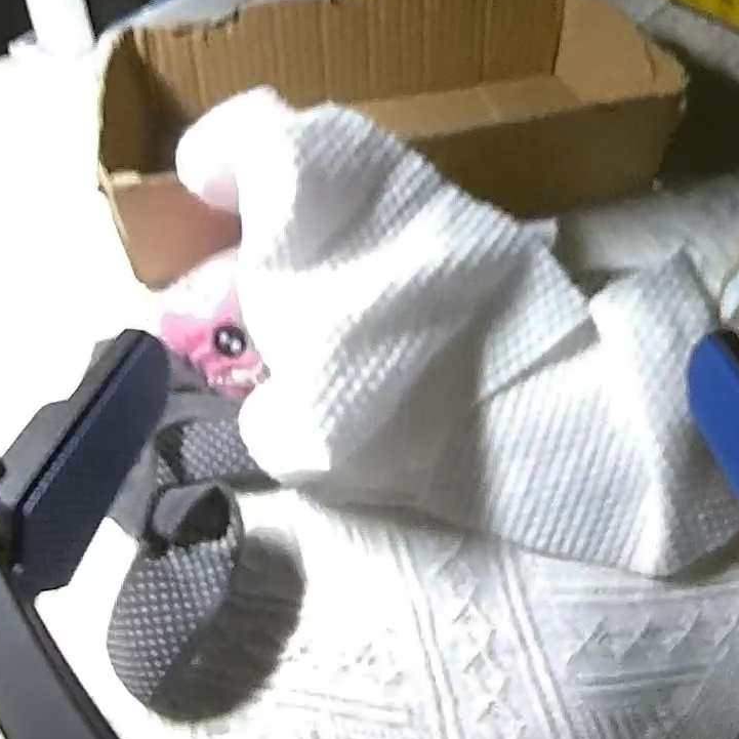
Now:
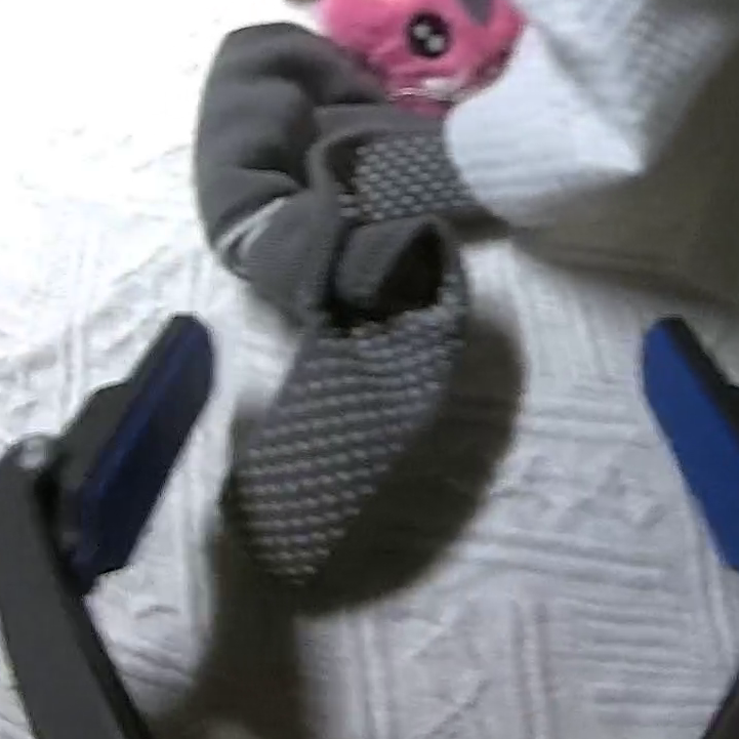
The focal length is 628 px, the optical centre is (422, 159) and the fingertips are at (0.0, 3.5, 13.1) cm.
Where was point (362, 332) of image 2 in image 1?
[173, 554]
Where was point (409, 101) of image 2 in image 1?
[221, 388]
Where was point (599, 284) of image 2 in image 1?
[361, 517]
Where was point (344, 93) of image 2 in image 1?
[175, 385]
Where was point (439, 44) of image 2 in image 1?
[238, 347]
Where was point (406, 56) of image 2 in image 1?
[216, 357]
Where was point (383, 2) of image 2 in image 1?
[196, 319]
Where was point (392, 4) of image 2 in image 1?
[201, 320]
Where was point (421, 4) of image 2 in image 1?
[222, 319]
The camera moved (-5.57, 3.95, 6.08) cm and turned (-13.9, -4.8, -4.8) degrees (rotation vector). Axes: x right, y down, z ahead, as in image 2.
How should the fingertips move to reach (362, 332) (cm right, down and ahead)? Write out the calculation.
Match in image 1: (173, 554)
Lens distortion: too large to triangulate
Estimated depth ~ 11.2 cm
Right of the camera = (x - centre x) * depth / focal length = (362 - 422) * 11.2 / 628 = -1.1 cm
Down from the camera = (y - centre y) * depth / focal length = (332 - 159) * 11.2 / 628 = 3.1 cm
Offset = (right, down, depth) - fingertips = (-1.1, 3.1, 11.2) - (0.0, 3.5, 13.1) = (-1.1, -0.4, -1.9) cm
Between the fingers? yes
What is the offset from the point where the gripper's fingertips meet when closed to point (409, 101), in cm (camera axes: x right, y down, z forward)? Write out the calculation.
Match in image 1: (221, 388)
Lens distortion: too large to triangulate
Estimated depth ~ 16.8 cm
Right of the camera = (x - centre x) * depth / focal length = (409 - 422) * 16.8 / 628 = -0.3 cm
Down from the camera = (y - centre y) * depth / focal length = (101 - 159) * 16.8 / 628 = -1.6 cm
Offset = (right, down, depth) - fingertips = (-0.3, -1.6, 16.8) - (0.0, 3.5, 13.1) = (-0.3, -5.1, 3.7) cm
Between the fingers? no
